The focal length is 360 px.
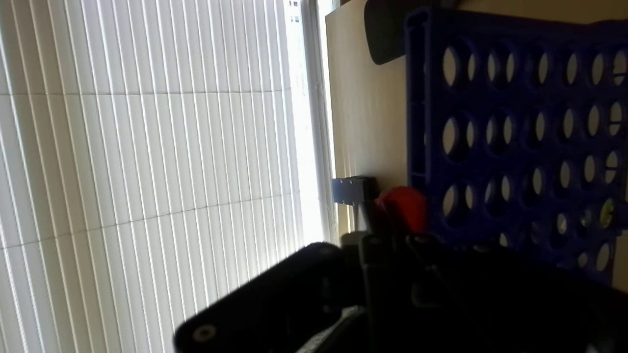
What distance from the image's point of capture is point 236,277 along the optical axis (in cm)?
73.6

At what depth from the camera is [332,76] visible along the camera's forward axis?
0.72 metres

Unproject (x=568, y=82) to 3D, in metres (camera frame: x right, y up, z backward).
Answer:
(0.158, 0.061, -0.226)

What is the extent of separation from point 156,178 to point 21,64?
25.1 centimetres

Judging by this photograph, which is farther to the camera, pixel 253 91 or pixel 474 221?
pixel 253 91

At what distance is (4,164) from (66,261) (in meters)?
0.17

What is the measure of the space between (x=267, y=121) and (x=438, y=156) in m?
0.59

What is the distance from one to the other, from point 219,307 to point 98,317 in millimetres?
666

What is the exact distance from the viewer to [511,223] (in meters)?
0.21

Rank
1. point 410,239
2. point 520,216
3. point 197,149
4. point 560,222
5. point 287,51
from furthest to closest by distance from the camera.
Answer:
point 287,51, point 197,149, point 560,222, point 520,216, point 410,239

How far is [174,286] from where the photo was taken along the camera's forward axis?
26.68 inches

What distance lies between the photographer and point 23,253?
560 mm

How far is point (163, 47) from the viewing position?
62.7 centimetres

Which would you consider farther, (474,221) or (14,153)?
(14,153)

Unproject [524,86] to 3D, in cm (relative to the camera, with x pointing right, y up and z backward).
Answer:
(11.7, 5.2, -20.3)

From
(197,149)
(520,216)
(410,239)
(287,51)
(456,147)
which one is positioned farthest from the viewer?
(287,51)

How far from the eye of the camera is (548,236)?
0.23 meters

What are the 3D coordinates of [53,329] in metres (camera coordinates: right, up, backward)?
(-0.430, -0.246, -0.589)

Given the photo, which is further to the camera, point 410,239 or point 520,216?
point 520,216

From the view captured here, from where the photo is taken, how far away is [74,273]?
0.60 meters

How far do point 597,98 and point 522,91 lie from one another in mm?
81

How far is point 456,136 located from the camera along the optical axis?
0.18 meters

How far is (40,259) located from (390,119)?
60.0 centimetres
